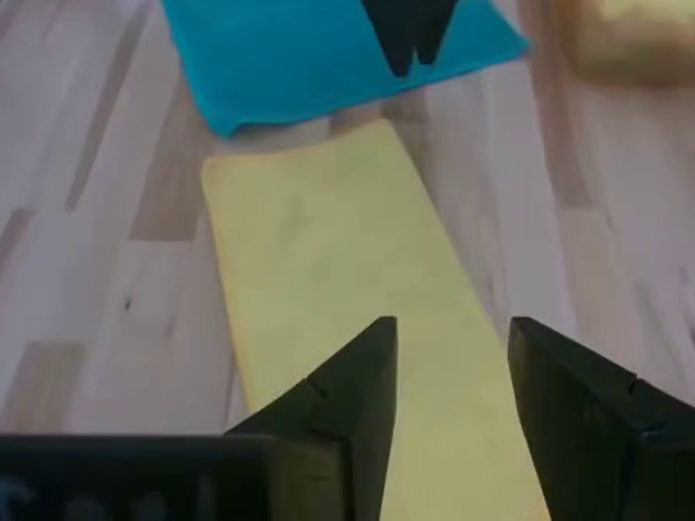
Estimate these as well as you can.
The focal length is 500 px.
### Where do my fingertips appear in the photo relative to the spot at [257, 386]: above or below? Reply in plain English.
In the photo, the fingertips are above the spot at [257, 386].

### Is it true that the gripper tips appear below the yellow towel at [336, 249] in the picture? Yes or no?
Yes.

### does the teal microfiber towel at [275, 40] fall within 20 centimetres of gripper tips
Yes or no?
No

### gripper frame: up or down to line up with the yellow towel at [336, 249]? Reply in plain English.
For pointing at the yellow towel at [336, 249], the required vertical shift in gripper coordinates is down.

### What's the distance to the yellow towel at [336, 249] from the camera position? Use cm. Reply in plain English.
The estimated depth of the yellow towel at [336, 249] from the camera is 34.8 centimetres.

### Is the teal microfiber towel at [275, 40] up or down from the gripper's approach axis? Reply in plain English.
To aim directly at the teal microfiber towel at [275, 40], the end effector must shift, in its own frame, up.

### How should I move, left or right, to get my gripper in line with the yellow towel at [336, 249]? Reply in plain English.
Aligning the TCP with the yellow towel at [336, 249] requires a shift to the left.

